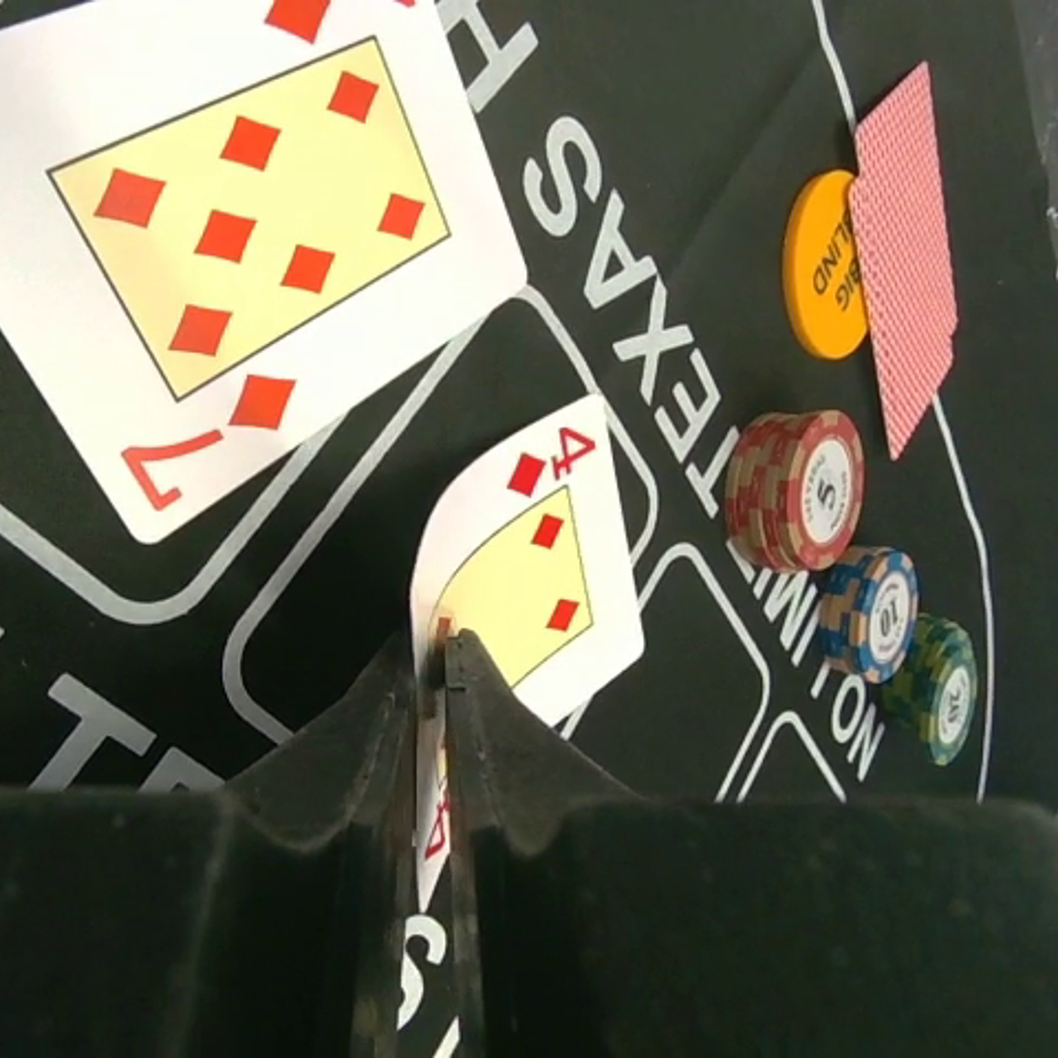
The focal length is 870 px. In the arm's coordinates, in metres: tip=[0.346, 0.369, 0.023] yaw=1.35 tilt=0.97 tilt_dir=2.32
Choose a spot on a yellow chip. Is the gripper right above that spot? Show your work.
Yellow chip: at (825, 303)
Spot straight below the gripper: (428, 652)
Gap right in the picture ≈ 0.137 m
Gap up in the picture ≈ 0.073 m
Picture right, in the arm's axes = (cos(yaw), sin(yaw)) = (cos(1.35), sin(1.35)) = (0.219, 0.976)
Picture up, in the arm's axes = (-sin(yaw), cos(yaw)) = (-0.976, 0.219)
Move = gap right × picture right + gap up × picture up = 0.137 × (0.219, 0.976) + 0.073 × (-0.976, 0.219) = (-0.041, 0.150) m
Target = tip + move = (0.346, 0.369) + (-0.041, 0.150) = (0.305, 0.519) m
Length of the move = √((-0.041)² + 0.150²) = 0.156 m
Lined up (within 0.02 m)? 0.156 ≥ 0.02, so no
